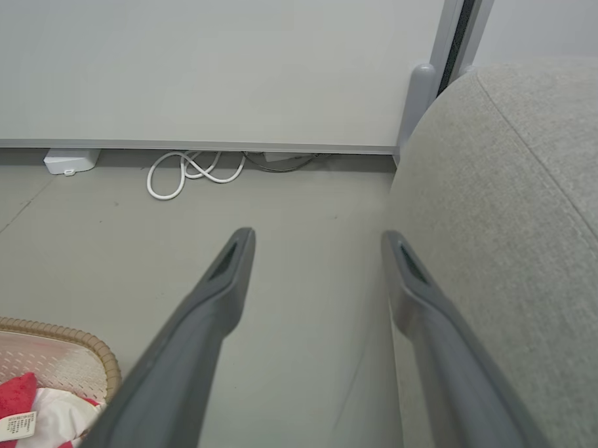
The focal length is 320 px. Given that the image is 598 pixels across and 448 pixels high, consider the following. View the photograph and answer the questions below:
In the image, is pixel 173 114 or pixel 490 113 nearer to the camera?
pixel 490 113

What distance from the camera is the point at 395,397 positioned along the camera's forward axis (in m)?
0.39

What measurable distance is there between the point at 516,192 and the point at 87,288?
57.2cm

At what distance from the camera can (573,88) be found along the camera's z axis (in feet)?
0.64

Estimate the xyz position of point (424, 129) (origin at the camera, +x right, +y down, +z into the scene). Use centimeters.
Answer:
(12.0, -9.1, 30.0)

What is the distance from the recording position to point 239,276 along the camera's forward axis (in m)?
0.09

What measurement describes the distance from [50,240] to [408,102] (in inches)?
26.67

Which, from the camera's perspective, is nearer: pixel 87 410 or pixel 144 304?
pixel 87 410

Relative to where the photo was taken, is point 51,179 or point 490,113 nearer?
point 490,113

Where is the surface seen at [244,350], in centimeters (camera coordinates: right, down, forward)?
(-7.4, 17.0, 43.4)

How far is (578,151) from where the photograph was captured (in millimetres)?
155

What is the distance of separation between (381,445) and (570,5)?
2.182 feet

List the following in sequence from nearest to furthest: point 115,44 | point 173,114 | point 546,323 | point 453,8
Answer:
1. point 546,323
2. point 453,8
3. point 115,44
4. point 173,114

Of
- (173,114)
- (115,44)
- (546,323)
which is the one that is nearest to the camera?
(546,323)

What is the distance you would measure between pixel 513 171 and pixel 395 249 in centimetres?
13.1

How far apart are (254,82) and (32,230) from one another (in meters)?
0.48

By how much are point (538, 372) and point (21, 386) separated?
0.46m

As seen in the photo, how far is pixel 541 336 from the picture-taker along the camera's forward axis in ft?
0.41

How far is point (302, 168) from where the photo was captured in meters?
0.71

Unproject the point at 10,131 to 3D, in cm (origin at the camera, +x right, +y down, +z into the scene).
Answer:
(-57.8, -18.5, 65.2)

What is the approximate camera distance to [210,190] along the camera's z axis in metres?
0.66

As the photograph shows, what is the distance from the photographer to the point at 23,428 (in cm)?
30.6

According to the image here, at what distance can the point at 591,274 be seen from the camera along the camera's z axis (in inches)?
4.63
